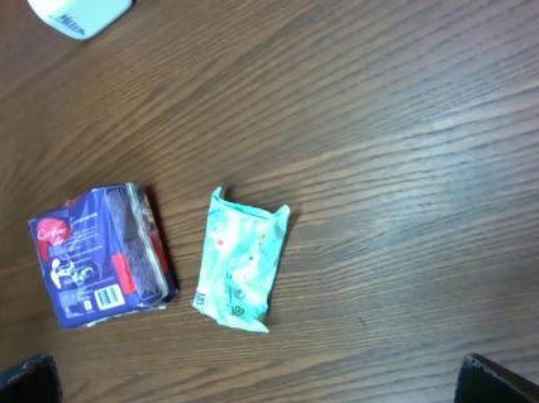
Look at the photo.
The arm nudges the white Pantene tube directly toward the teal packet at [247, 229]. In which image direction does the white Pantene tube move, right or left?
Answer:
Right.
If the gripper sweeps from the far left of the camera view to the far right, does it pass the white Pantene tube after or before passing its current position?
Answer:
Before.
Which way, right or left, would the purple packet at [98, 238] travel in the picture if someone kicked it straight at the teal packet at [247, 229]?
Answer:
Right.
